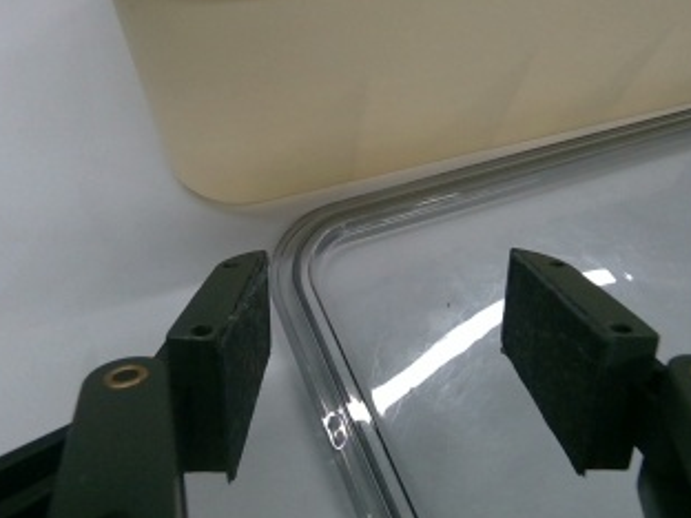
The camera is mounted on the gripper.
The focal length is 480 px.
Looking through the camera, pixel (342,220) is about 0.163 m away.
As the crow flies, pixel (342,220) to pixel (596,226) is 0.092 m.
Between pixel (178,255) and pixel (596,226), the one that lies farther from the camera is pixel (596,226).
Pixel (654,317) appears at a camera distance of 0.154 m.
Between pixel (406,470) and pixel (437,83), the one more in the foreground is pixel (406,470).
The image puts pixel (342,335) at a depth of 0.140 m.
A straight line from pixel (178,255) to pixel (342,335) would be 0.057 m long.
